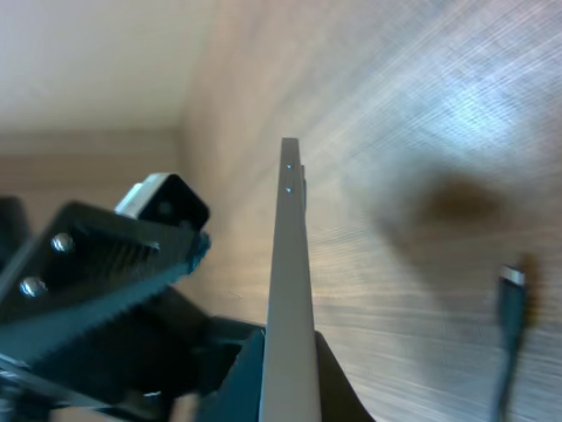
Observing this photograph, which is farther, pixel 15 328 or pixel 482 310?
pixel 482 310

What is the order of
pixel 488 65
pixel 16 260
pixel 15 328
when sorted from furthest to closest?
pixel 488 65, pixel 16 260, pixel 15 328

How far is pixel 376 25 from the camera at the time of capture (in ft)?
0.791

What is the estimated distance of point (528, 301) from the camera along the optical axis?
169 mm

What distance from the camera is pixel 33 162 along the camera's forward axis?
0.753 meters

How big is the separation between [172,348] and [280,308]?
5.94 inches

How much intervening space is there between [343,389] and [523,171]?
147mm

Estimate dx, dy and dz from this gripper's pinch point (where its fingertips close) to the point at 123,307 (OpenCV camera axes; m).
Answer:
(-0.056, -0.001, 0.038)

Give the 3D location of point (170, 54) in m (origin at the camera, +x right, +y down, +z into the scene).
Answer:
(-0.168, -0.239, 0.580)

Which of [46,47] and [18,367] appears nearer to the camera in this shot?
[18,367]

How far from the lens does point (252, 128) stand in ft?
1.559

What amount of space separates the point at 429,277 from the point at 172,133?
74.4 cm

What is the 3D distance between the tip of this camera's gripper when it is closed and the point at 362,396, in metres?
0.250

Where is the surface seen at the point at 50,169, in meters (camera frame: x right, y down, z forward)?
(-0.460, -0.083, 0.763)

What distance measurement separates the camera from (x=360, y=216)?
0.930ft

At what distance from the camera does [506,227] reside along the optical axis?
0.575 ft

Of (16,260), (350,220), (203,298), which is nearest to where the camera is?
(16,260)

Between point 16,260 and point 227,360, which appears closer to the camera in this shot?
point 16,260

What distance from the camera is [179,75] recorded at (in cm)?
64.6

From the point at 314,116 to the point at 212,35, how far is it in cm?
31.5

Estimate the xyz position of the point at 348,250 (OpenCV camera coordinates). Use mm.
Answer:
(54, 31, 302)

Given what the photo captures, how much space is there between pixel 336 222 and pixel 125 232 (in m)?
0.196

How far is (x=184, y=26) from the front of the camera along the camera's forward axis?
522 millimetres

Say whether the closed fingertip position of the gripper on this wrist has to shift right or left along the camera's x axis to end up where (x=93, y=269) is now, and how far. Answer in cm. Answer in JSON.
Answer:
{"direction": "left", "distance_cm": 7.7}

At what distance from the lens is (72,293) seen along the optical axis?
0.443 ft

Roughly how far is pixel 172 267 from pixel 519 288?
6.01 inches

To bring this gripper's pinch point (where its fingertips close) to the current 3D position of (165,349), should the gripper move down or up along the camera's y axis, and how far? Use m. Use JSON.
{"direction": "down", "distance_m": 0.040}
